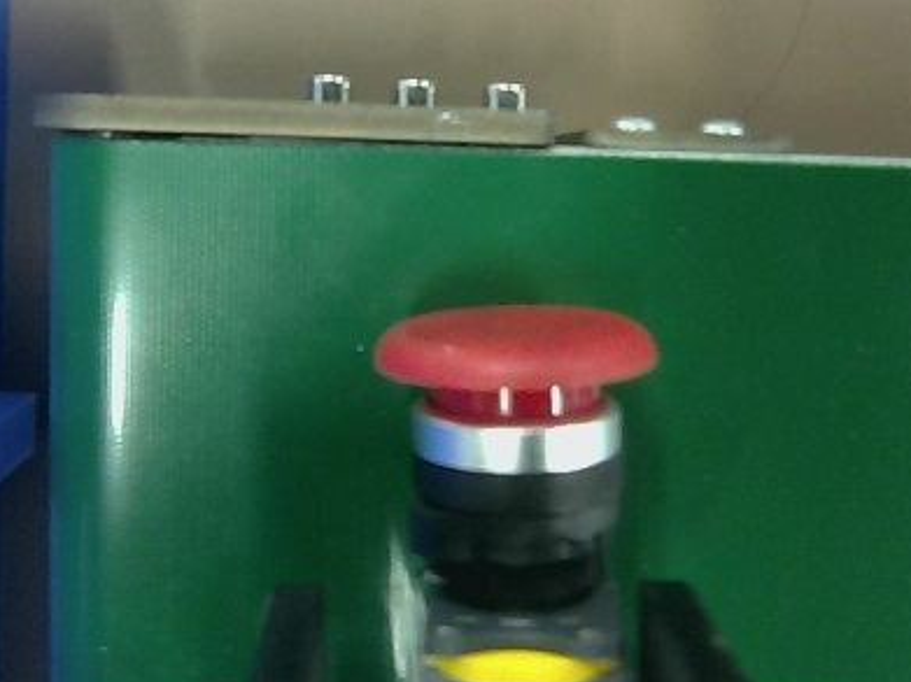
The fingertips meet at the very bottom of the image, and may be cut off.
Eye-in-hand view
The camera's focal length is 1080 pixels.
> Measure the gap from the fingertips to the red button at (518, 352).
roughly 4.7 centimetres
